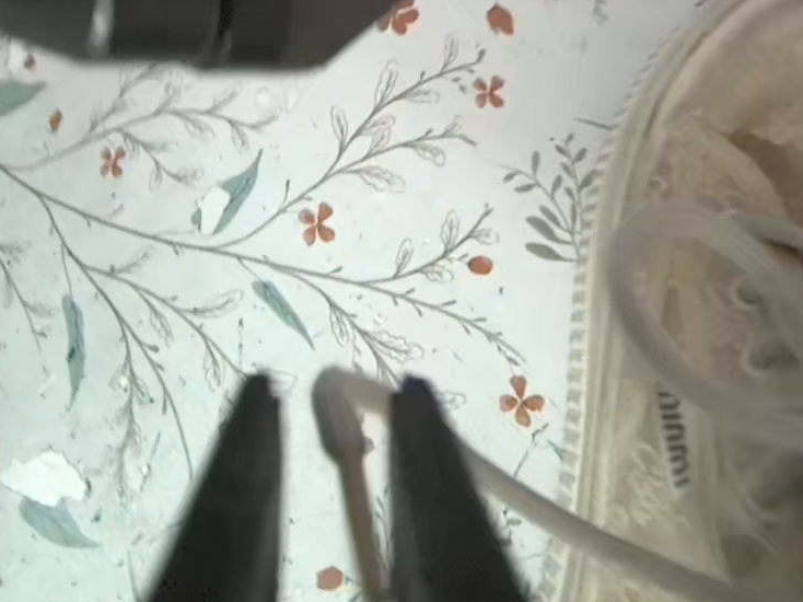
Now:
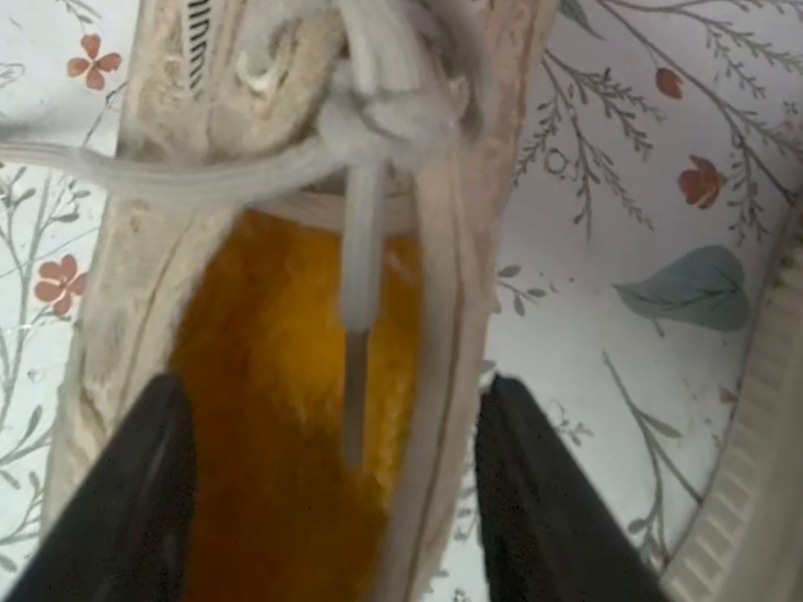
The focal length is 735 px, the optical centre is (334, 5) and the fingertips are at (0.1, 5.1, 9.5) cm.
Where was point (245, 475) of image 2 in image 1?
out of view
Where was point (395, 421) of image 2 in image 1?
out of view
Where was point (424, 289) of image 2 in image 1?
out of view
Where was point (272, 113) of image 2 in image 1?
[774, 542]
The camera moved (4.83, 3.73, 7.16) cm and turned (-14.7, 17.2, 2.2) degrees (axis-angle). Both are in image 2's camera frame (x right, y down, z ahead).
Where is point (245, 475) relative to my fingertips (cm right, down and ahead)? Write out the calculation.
Match in image 1: out of view, so can't triangulate
Depth by eye: about 10.5 cm
Right of the camera: about -1.3 cm
Down from the camera: about 6.3 cm
From the fingertips = (right, down, depth) - fingertips = (-1.3, 6.3, 10.5) - (0.1, 5.1, 9.5) = (-1.4, 1.2, 1.0) cm
Between the fingers? maybe
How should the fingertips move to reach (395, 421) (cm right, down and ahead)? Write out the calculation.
Match in image 1: out of view, so can't triangulate
Depth by eye: about 10.5 cm
Right of the camera: about 0.9 cm
Down from the camera: about 5.6 cm
From the fingertips = (right, down, depth) - fingertips = (0.9, 5.6, 10.5) - (0.1, 5.1, 9.5) = (0.8, 0.5, 1.0) cm
Between the fingers? maybe
